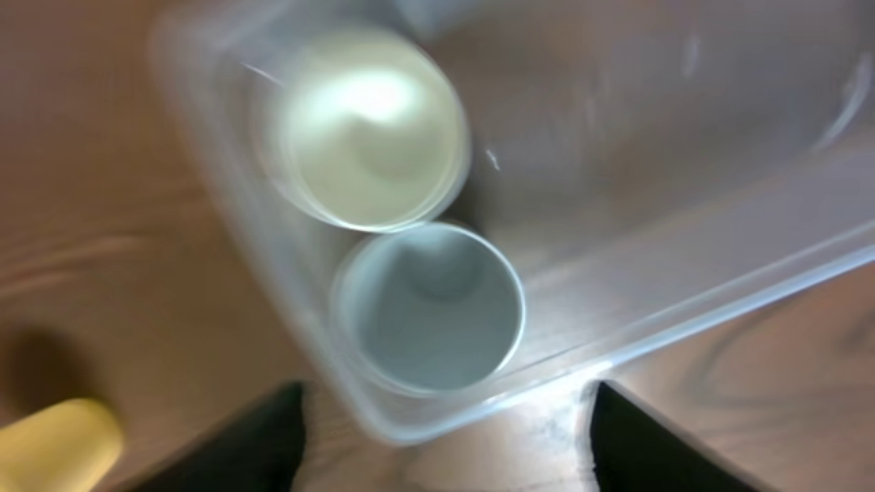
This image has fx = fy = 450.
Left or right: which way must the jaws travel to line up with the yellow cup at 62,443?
left
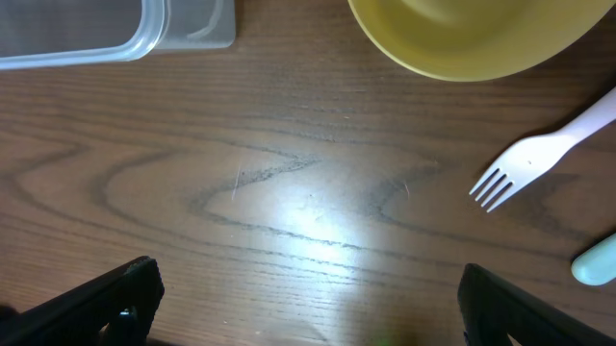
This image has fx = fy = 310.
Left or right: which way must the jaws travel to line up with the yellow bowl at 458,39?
right
